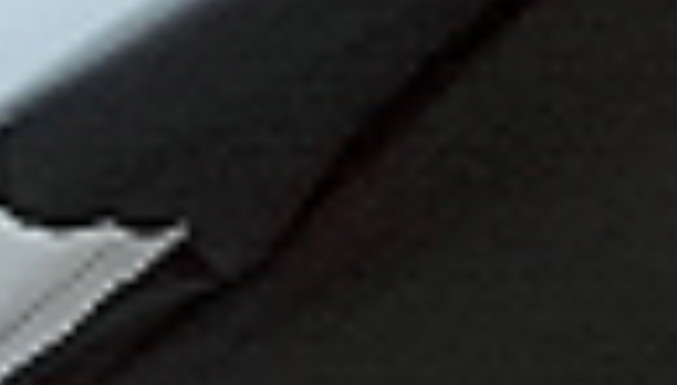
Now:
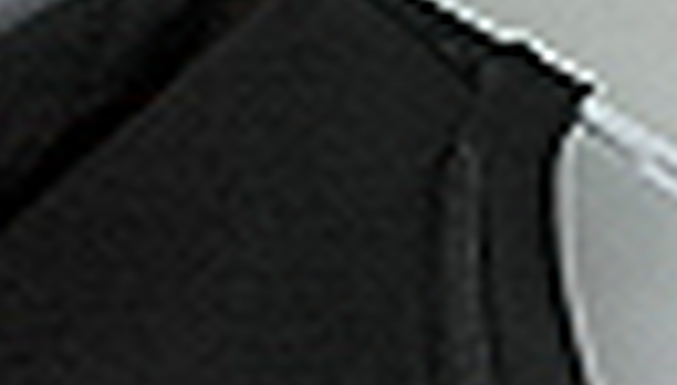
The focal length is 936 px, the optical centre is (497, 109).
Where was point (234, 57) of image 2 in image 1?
out of view
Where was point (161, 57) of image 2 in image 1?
out of view
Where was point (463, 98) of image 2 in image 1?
out of view
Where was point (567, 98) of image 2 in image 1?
out of view
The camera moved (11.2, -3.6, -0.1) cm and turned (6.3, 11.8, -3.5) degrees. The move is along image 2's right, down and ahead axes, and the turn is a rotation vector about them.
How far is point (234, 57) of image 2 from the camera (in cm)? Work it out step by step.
Same point in image 1: out of view, so can't triangulate
Estimated depth ≈ 30.8 cm
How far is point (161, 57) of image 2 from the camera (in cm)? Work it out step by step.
Same point in image 1: out of view, so can't triangulate
Estimated depth ≈ 31.8 cm
